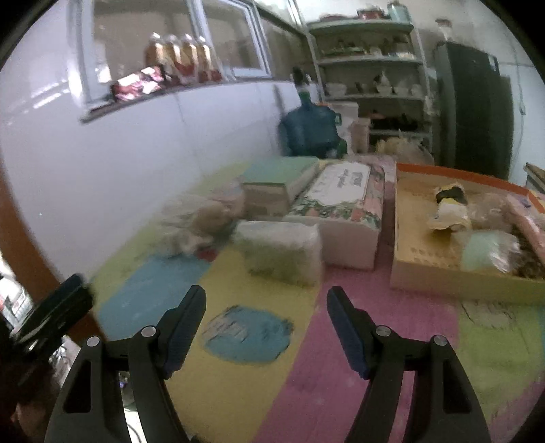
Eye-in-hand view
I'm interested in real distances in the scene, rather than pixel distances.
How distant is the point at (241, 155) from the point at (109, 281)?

56.8 cm

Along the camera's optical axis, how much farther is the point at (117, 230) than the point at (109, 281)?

8.1 cm

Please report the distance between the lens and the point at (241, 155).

68.3 cm

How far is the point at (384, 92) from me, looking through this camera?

127.7 cm

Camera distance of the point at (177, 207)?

27.1 cm

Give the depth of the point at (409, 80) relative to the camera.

114.6 cm

